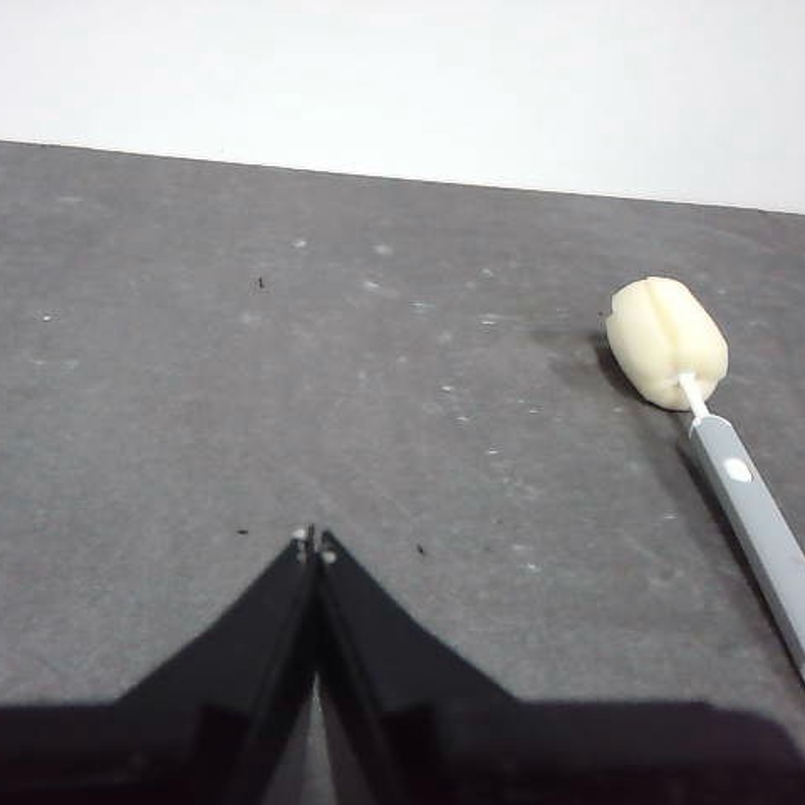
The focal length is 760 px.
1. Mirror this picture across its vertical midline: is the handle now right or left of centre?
Left.
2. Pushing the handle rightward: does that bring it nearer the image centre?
No.
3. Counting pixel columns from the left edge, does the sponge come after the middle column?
Yes.
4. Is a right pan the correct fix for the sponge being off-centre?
Yes.
